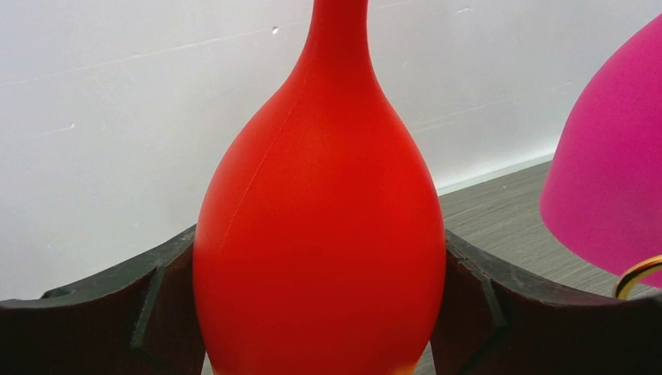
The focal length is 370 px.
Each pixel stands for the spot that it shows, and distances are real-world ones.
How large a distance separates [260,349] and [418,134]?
15.56 inches

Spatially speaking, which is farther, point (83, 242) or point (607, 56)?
point (607, 56)

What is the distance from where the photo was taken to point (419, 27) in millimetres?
373

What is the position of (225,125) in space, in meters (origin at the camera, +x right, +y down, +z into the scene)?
(-0.104, -0.061, 0.364)

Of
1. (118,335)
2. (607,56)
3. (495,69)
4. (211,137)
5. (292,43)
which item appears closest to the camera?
(118,335)

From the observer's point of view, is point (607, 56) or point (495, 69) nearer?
point (495, 69)

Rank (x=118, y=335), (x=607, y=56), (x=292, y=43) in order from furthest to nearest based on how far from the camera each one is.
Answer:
(x=607, y=56), (x=292, y=43), (x=118, y=335)

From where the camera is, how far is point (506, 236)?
16.44 inches

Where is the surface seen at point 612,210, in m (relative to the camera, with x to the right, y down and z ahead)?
(0.122, 0.010, 0.162)

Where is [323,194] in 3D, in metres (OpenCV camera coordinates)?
(-0.002, 0.002, 0.079)

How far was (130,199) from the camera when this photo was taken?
0.372 meters

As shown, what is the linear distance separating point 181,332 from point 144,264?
2.3 centimetres

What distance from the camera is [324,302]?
83 millimetres

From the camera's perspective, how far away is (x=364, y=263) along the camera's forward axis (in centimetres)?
8.2

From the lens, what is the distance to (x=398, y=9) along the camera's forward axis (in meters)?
0.356

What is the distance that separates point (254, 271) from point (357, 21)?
0.057 metres

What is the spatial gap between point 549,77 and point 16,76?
557mm

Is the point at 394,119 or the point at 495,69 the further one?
the point at 495,69

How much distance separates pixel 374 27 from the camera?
14.13 inches

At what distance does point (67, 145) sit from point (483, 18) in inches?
16.81

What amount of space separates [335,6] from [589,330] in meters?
0.070

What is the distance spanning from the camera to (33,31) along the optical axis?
0.273 meters

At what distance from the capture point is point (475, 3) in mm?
379
